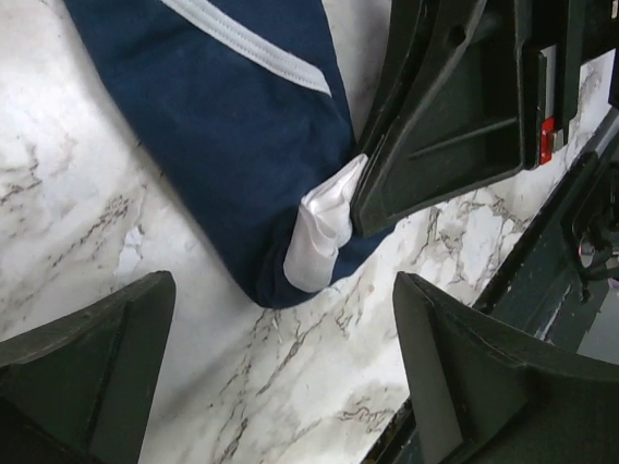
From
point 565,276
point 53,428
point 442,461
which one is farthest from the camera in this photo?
point 565,276

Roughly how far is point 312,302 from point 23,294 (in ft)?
0.373

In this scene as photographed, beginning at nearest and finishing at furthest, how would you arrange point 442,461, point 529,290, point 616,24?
1. point 442,461
2. point 616,24
3. point 529,290

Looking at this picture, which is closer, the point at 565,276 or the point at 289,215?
the point at 289,215

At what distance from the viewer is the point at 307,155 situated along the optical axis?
175mm

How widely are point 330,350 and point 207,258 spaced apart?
0.258 ft

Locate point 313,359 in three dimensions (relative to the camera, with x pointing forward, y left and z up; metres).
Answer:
(0.198, -0.002, -0.059)

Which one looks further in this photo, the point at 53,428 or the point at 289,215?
the point at 289,215

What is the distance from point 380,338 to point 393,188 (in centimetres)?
9.0

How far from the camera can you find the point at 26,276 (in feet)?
0.417

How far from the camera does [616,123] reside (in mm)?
445

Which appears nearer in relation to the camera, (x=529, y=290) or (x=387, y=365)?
(x=387, y=365)

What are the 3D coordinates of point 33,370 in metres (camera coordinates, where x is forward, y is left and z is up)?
(0.070, 0.047, -0.023)

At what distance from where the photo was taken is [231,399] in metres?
0.172

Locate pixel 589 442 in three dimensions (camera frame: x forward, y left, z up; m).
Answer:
(0.055, -0.036, -0.027)

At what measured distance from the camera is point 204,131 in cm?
14.7

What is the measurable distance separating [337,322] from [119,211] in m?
0.113

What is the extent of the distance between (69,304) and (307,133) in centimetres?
10.7

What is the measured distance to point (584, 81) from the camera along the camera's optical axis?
0.396 m

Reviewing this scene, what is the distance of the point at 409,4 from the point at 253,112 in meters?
0.081

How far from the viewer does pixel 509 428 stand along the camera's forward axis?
2.69 inches

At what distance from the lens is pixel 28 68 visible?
127mm

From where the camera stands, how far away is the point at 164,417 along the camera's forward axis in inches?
6.07
